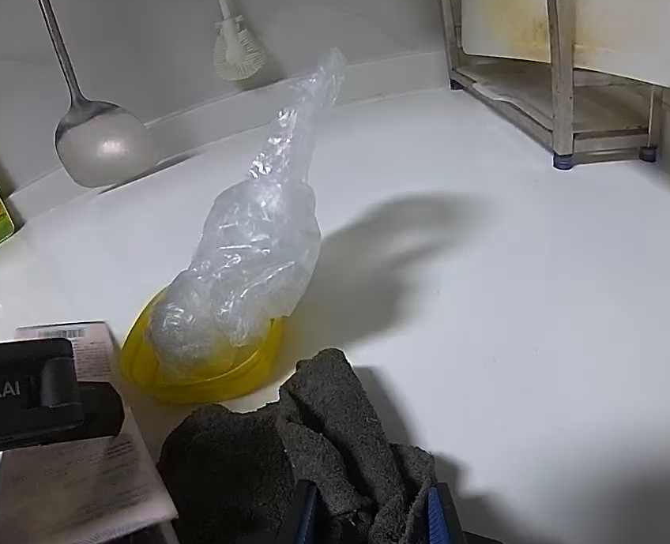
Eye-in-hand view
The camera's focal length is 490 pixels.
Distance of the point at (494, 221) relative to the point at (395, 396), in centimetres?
Around 12.3 cm
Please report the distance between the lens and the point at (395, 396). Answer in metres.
Around 0.165 m
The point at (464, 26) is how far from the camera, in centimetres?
Around 39.3 cm
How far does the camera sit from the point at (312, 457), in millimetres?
Around 121 mm
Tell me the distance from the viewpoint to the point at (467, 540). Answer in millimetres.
Around 79 mm
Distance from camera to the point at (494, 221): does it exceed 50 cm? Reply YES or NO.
NO
